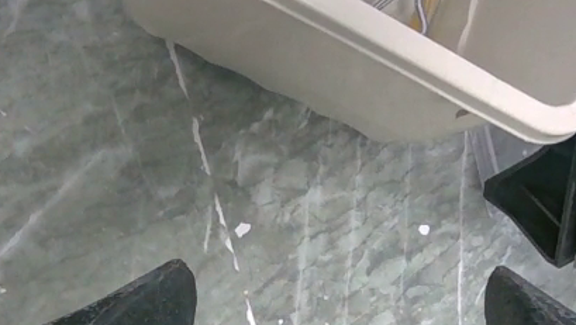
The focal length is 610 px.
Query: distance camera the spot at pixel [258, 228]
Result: 0.331 m
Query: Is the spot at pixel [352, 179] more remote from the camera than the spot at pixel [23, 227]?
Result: Yes
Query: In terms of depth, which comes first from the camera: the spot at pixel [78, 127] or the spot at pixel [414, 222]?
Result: The spot at pixel [78, 127]
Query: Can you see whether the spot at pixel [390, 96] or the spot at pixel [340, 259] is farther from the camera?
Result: The spot at pixel [340, 259]
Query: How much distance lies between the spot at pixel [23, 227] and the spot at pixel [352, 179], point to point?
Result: 0.172 m
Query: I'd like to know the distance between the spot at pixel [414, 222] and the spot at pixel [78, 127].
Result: 0.193 m
